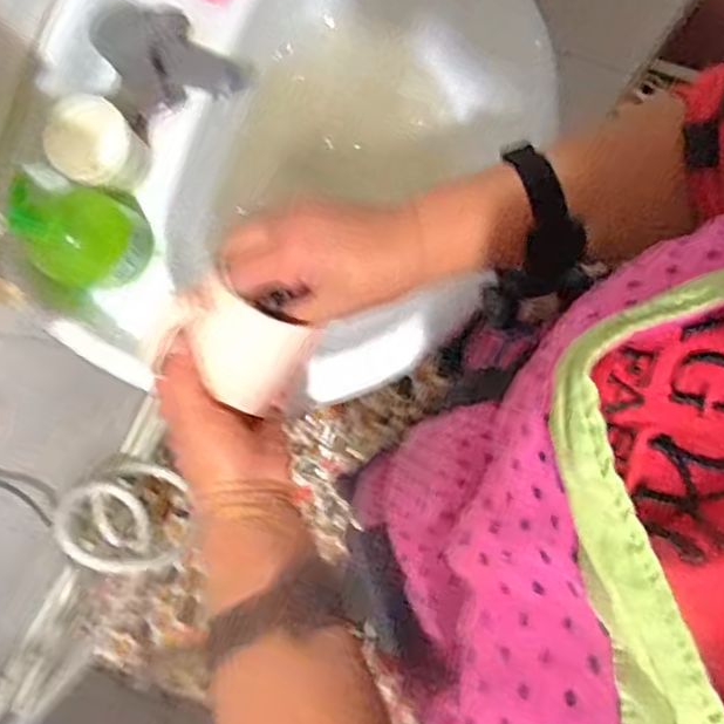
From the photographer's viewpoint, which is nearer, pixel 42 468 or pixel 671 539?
pixel 671 539

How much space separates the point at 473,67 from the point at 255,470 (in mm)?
488

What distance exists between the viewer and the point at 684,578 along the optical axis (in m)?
0.195

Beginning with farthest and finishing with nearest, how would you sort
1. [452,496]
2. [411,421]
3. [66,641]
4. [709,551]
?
[411,421] → [66,641] → [452,496] → [709,551]

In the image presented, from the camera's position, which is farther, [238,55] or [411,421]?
[411,421]

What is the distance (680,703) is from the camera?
0.553 feet

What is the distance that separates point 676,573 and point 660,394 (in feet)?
0.201

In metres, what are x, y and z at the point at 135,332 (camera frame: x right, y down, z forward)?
(-0.213, -0.031, 0.673)

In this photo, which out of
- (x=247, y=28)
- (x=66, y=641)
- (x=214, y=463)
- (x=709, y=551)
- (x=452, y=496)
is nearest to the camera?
(x=709, y=551)

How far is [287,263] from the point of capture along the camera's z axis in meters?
0.403

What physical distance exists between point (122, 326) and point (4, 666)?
27.47 inches

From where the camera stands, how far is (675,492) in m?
0.218

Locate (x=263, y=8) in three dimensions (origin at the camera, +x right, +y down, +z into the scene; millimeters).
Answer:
(-104, -368, 694)

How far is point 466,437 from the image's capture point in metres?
0.395

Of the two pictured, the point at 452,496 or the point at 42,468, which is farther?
the point at 42,468

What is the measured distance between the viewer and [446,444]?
41.5cm

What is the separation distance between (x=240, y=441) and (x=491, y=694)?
241mm

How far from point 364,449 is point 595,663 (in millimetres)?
1229

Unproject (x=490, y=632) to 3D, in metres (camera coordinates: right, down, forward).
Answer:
(0.044, 0.090, 0.249)

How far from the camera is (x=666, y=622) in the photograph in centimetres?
17.0

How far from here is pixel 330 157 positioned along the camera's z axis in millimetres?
751

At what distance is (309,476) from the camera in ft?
4.646

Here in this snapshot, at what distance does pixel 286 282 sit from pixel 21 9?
1.338ft
